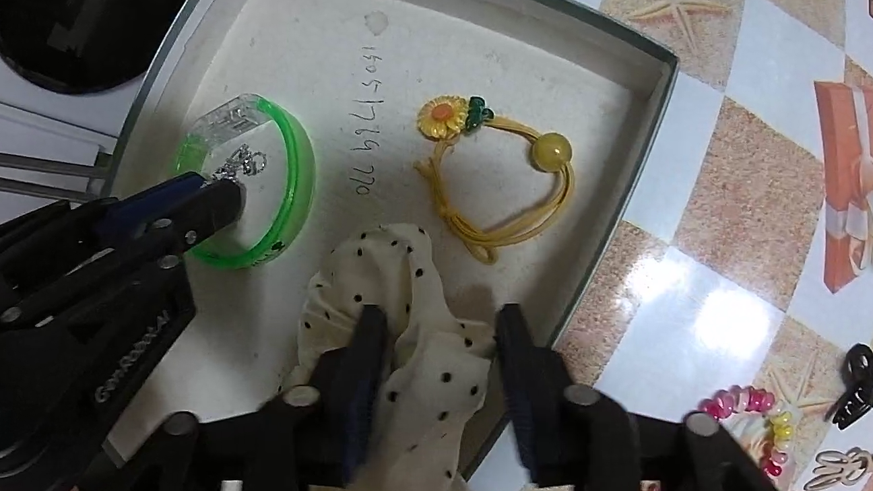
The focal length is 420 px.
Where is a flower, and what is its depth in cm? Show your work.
Location: (443, 117)
Edge pixels: (417, 118), (467, 118)
Span in pixels = 467 - 417 = 50 px
Physical span ≈ 1.9 cm
Distance = focal length × physical span / span in pixels = 420 × 1.9 / 50 = 16.0 cm
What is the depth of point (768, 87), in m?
0.128
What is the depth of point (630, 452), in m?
0.058
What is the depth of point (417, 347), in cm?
10.7
